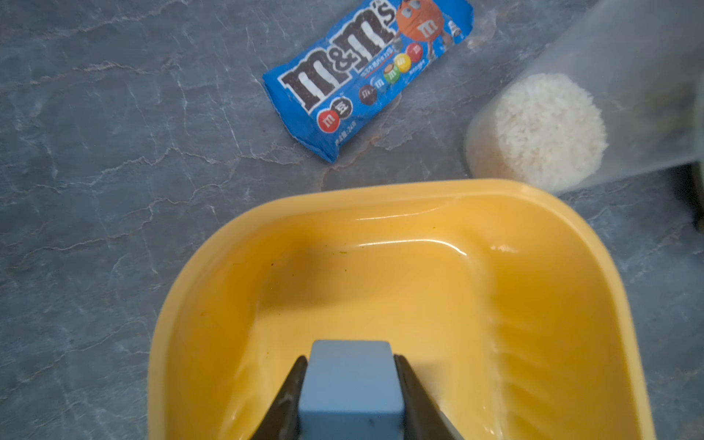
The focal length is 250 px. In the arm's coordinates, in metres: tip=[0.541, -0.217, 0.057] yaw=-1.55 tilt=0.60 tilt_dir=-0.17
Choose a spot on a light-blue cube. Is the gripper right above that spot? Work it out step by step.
Light-blue cube: pixel (350, 385)
Spot straight below the gripper: (350, 361)
Offset right in the picture ≈ -0.003 m
Offset up in the picture ≈ 0.002 m
Picture right, in the arm's axes = (cos(yaw), sin(yaw)) = (cos(-1.55), sin(-1.55)) = (0.021, -1.000)
Picture up, in the arm's axes = (-sin(yaw), cos(yaw)) = (1.000, 0.021)
Move = offset right * picture right + offset up * picture up = -0.003 * (0.021, -1.000) + 0.002 * (1.000, 0.021) = (0.002, 0.003) m
Target = tip + move = (0.541, -0.217) + (0.002, 0.003) = (0.543, -0.214) m
Length of the move = sqrt(0.002^2 + 0.003^2) = 0.004 m
Lined up (within 0.02 m)? 0.004 < 0.02, so yes
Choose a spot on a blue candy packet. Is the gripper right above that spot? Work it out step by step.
Blue candy packet: pixel (366, 76)
Spot straight below the gripper: (350, 361)
Offset right in the picture ≈ 0.015 m
Offset up in the picture ≈ 0.136 m
Picture right, in the arm's axes = (cos(yaw), sin(yaw)) = (cos(-1.55), sin(-1.55)) = (0.021, -1.000)
Picture up, in the arm's axes = (-sin(yaw), cos(yaw)) = (1.000, 0.021)
Move = offset right * picture right + offset up * picture up = 0.015 * (0.021, -1.000) + 0.136 * (1.000, 0.021) = (0.136, -0.012) m
Target = tip + move = (0.541, -0.217) + (0.136, -0.012) = (0.677, -0.229) m
Length of the move = sqrt(0.136^2 + (-0.012)^2) = 0.137 m
Lined up (within 0.02 m)? 0.137 >= 0.02, so no
